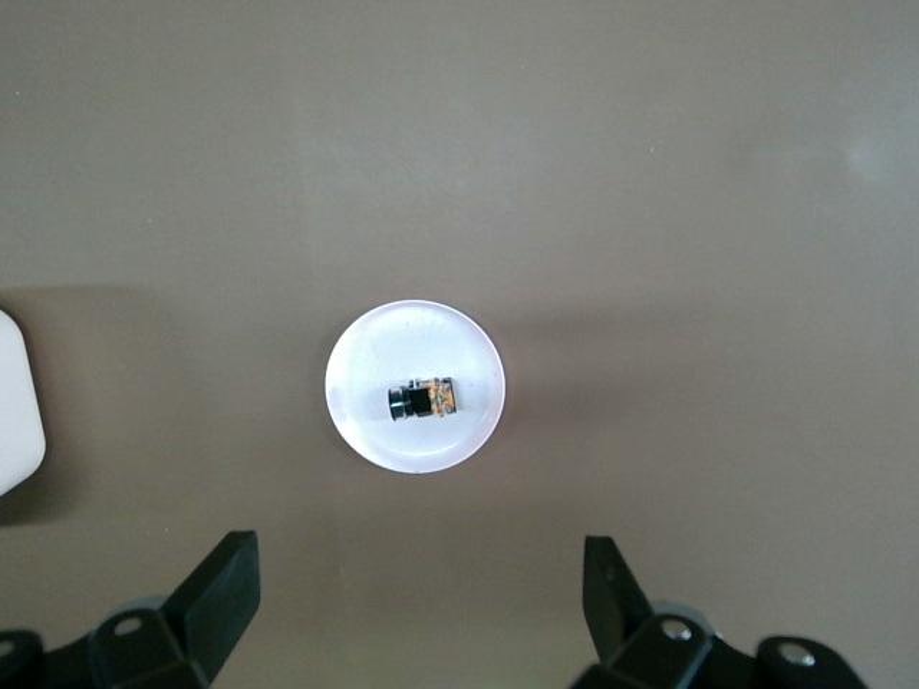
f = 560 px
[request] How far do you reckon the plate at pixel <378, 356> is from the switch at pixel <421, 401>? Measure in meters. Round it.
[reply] The distance is about 0.07 metres.
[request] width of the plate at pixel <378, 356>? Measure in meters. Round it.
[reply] That'd be about 0.19 metres.
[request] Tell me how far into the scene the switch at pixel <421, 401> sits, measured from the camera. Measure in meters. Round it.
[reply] It's about 0.56 metres away.
